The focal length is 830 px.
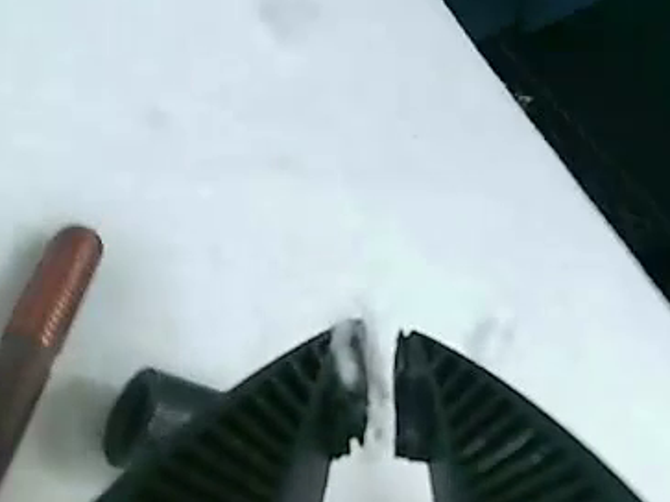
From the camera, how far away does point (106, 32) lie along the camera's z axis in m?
0.207

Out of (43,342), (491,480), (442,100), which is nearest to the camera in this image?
(491,480)

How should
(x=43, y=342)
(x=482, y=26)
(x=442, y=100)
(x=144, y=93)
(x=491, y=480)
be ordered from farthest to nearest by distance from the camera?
(x=482, y=26), (x=442, y=100), (x=144, y=93), (x=43, y=342), (x=491, y=480)

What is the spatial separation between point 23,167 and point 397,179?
0.117 m

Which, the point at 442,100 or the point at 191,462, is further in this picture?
the point at 442,100

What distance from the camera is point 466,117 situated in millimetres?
309

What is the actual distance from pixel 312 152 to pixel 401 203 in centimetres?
3.5

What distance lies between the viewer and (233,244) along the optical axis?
204 millimetres

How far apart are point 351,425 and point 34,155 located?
97mm

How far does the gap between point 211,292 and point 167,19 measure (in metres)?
0.077

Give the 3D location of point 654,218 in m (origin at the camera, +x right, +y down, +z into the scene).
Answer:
(0.233, -0.023, 0.587)

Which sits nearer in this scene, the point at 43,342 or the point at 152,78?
the point at 43,342

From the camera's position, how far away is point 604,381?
0.289 meters

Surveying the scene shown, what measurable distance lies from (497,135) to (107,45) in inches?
6.38

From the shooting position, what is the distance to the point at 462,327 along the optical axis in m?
0.249

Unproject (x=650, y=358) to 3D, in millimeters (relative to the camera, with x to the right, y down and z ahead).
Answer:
(125, 43, 320)

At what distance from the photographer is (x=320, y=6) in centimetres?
27.4

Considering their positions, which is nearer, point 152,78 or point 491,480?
point 491,480

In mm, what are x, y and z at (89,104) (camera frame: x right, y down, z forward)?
(-54, -33, 194)

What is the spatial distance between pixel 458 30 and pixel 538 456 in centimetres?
26.4

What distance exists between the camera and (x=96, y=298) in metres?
0.175

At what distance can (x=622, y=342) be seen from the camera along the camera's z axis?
312 millimetres

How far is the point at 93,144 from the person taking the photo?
19.1 centimetres
